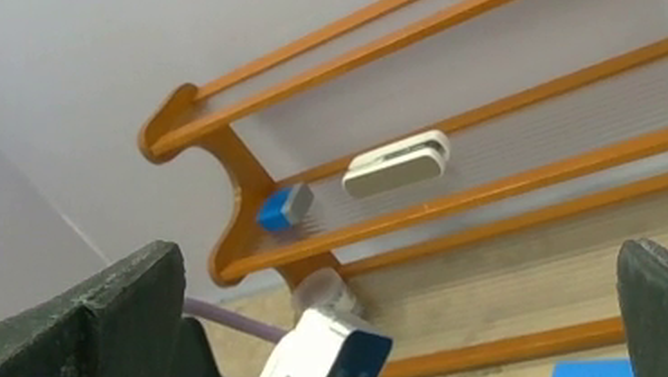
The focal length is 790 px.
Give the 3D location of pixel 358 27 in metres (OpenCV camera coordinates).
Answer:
(0.023, -0.143, 0.700)

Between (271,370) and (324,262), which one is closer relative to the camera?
(271,370)

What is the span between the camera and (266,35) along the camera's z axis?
818 millimetres

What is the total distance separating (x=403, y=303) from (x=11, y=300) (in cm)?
50.7

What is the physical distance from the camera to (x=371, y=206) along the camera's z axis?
74.9 cm

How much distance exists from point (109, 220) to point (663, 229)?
0.72 meters

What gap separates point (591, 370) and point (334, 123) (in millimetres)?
382

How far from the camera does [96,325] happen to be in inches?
4.36

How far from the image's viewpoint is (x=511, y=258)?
79.0 cm

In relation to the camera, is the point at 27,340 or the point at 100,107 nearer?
the point at 27,340

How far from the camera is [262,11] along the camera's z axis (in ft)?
2.62

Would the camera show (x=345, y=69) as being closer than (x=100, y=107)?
Yes

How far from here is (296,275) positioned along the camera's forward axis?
856 millimetres

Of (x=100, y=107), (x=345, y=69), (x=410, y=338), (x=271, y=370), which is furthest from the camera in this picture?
(x=100, y=107)

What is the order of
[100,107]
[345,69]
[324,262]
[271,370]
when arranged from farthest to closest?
1. [100,107]
2. [324,262]
3. [345,69]
4. [271,370]

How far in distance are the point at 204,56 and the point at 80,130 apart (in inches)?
9.04

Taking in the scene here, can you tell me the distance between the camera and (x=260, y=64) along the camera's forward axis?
0.77 metres

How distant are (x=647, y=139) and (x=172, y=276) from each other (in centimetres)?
48.3

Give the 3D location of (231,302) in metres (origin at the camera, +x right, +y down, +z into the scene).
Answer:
(-0.135, 0.154, 1.089)

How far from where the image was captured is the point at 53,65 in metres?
0.94

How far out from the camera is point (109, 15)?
2.830 feet

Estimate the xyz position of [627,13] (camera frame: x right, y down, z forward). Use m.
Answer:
(0.260, -0.155, 0.669)

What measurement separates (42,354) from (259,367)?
0.85 metres
